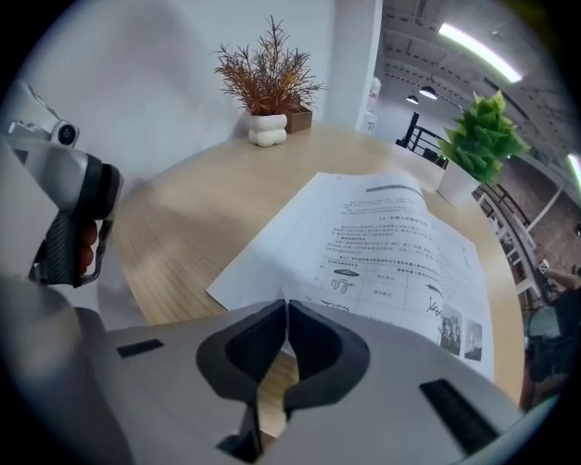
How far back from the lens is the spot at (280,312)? Estimated at 3.7 in.
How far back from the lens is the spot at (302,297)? Estimated at 4.3 in.
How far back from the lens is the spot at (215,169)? Estimated at 10.3 in.
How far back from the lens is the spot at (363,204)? Estimated at 6.4 in.
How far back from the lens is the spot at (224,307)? Estimated at 4.2 in.
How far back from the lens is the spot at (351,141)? Estimated at 17.7 in.
